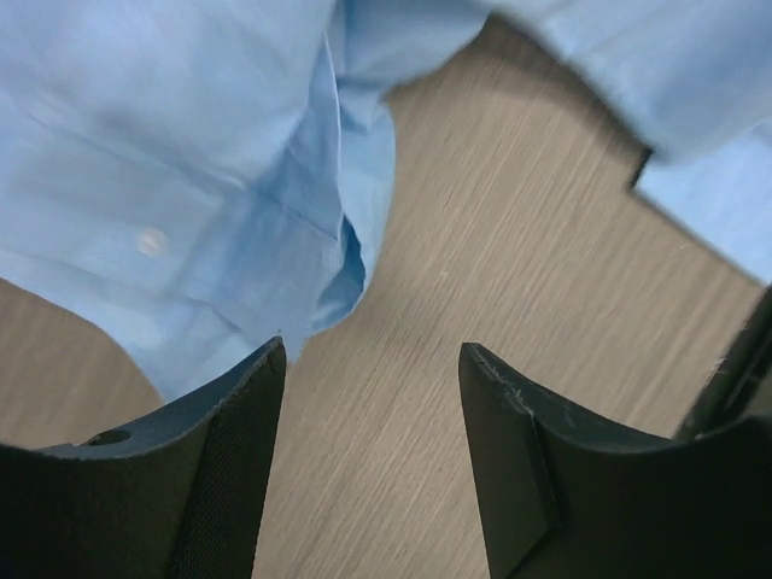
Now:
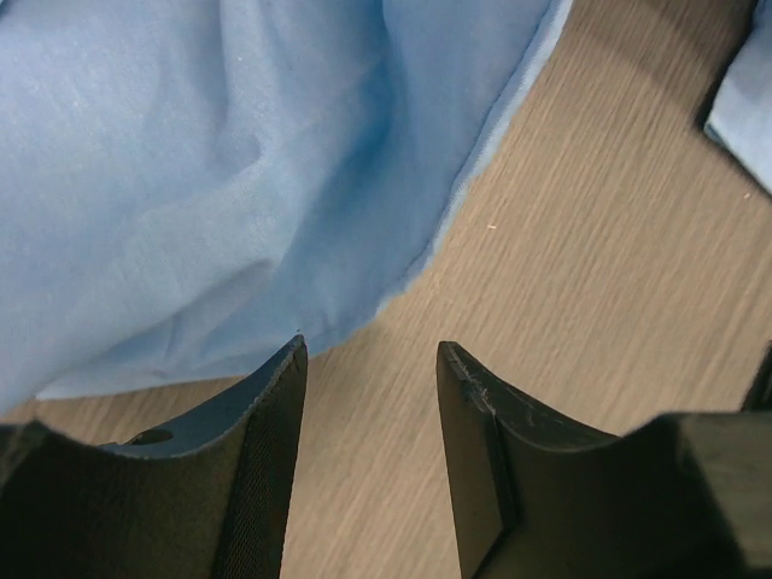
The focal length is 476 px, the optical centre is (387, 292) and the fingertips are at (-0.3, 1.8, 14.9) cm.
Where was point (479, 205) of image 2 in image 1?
[434, 256]
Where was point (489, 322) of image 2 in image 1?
[441, 346]
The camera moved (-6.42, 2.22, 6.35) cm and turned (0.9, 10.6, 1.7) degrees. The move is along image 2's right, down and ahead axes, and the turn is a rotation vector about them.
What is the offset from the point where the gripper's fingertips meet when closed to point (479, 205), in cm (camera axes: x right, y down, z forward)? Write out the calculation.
Match in image 1: (434, 256)
Lens distortion: small
Without the rotation = (434, 256) rotated by (-0.9, -10.6, -1.7) degrees = (345, 263)
Disparity in x = 345 - 479 = -134 px
Pixels from centre = 345 - 387 = -42 px
Depth = (focal length * move right - pixels from centre * move ahead) / disparity = (476 * (-6.42) - (-42) * 6.35) / (-134) = (-3055.92 - (-266.7)) / (-134) = -2789.22 / (-134) = 20.8 cm
Right of the camera = (x - centre x) * depth / focal length = (479 - 387) * 20.8 / 476 = 4.0 cm
Down from the camera = (y - centre y) * depth / focal length = (205 - 292) * 20.8 / 476 = -3.8 cm
From the fingertips = (right, down, depth) - fingertips = (4.0, -3.8, 20.8) - (-0.3, 1.8, 14.9) = (4.3, -5.6, 5.9) cm
Between the fingers? no
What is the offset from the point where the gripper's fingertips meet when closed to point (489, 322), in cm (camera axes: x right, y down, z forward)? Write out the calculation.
Match in image 1: (441, 346)
Lens distortion: small
Without the rotation = (441, 346) rotated by (-0.9, -10.6, -1.7) degrees = (354, 353)
Disparity in x = 354 - 489 = -135 px
Pixels from centre = 354 - 387 = -33 px
Depth = (focal length * move right - pixels from centre * move ahead) / disparity = (476 * (-6.42) - (-33) * 6.35) / (-135) = (-3055.92 - (-209.55)) / (-135) = -2846.37 / (-135) = 21.1 cm
Right of the camera = (x - centre x) * depth / focal length = (489 - 387) * 21.1 / 476 = 4.5 cm
Down from the camera = (y - centre y) * depth / focal length = (322 - 292) * 21.1 / 476 = 1.3 cm
From the fingertips = (right, down, depth) - fingertips = (4.5, 1.3, 21.1) - (-0.3, 1.8, 14.9) = (4.8, -0.5, 6.2) cm
Between the fingers? no
